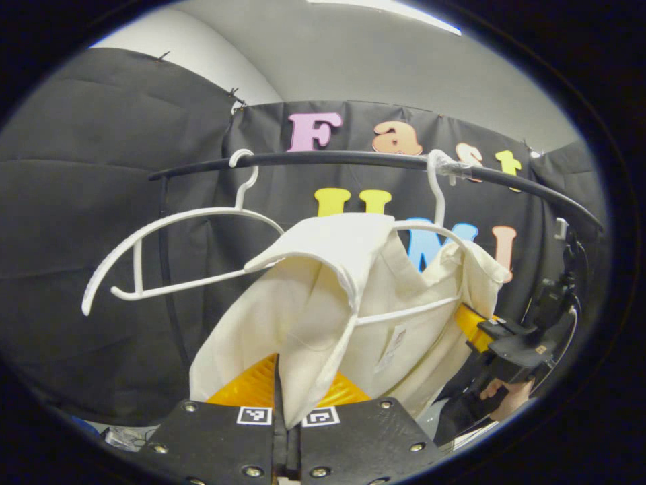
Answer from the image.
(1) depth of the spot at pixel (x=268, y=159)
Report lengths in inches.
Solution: 10.3 in from the camera.
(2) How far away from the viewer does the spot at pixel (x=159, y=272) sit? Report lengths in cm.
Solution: Its depth is about 68.5 cm.
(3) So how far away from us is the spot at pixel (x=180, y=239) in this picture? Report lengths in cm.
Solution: About 78.4 cm.
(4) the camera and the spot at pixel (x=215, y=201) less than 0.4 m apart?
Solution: no
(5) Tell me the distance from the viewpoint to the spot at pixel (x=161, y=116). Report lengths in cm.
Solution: Close to 59.8 cm.
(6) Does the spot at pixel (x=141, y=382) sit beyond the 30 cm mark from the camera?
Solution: yes
